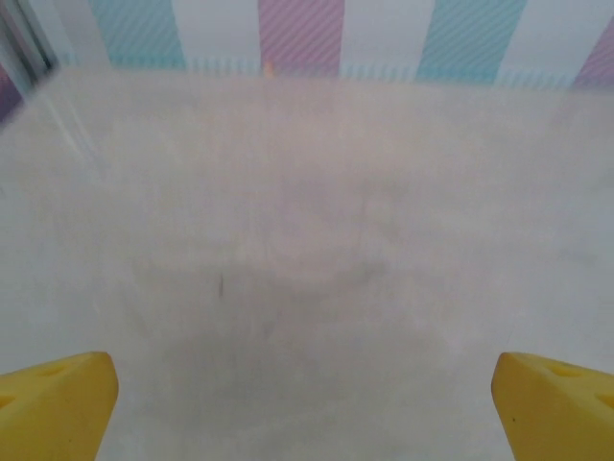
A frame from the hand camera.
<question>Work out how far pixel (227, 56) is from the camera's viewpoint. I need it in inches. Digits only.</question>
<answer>16.4</answer>
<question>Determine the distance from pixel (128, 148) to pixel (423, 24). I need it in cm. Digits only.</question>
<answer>31.2</answer>
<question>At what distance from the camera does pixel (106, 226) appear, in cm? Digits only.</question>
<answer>25.7</answer>
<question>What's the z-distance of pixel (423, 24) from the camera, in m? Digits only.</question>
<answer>0.382</answer>
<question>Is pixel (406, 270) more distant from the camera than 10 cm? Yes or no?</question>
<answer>yes</answer>
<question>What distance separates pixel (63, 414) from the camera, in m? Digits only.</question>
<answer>0.075</answer>
